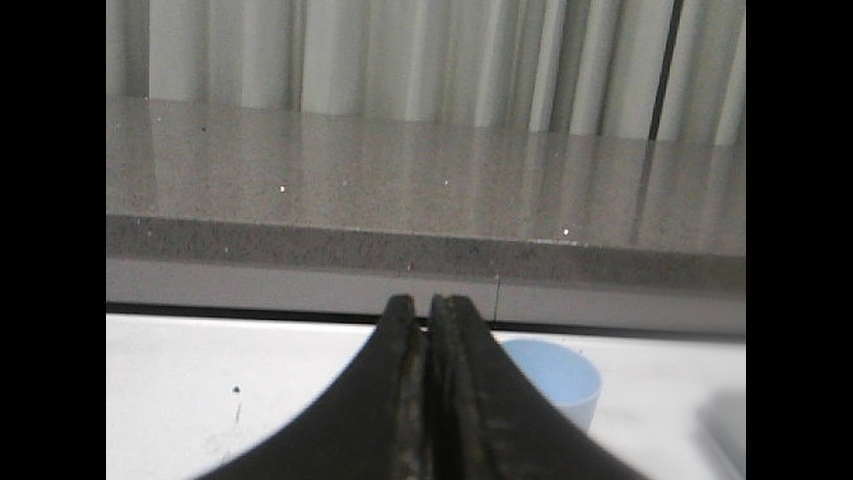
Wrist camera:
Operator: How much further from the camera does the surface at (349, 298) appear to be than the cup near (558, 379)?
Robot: 17.4 cm
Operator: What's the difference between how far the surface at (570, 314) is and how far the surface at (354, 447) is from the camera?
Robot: 55.8 cm
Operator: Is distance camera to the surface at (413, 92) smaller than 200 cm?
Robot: yes
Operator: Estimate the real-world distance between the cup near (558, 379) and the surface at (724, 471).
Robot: 14.0 cm
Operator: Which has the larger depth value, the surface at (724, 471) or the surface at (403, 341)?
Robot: the surface at (724, 471)
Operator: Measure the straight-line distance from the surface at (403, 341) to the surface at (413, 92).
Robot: 107.4 cm
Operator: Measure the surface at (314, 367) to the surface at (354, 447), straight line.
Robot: 47.9 cm
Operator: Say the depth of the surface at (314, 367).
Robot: 53.4 cm
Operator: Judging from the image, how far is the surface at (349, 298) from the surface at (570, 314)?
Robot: 21.9 cm
